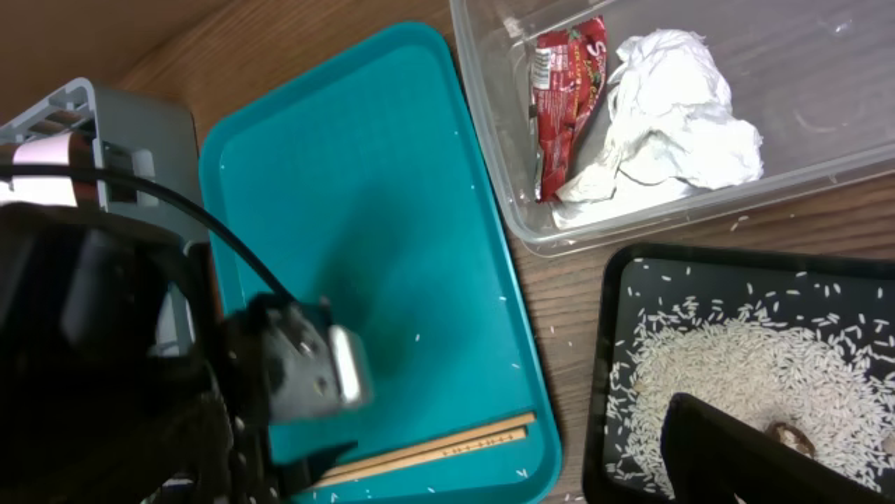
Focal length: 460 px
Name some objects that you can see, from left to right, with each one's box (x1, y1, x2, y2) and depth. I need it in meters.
teal plastic tray: [200, 24, 562, 504], 0.422 m
wooden chopstick: [312, 427, 527, 489], 0.351 m
wooden chopstick: [322, 412, 536, 479], 0.350 m
clear plastic bin: [452, 0, 895, 256], 0.288 m
red snack wrapper: [531, 17, 607, 202], 0.331 m
crumpled white tissue: [558, 29, 762, 203], 0.284 m
black tray: [583, 244, 895, 503], 0.285 m

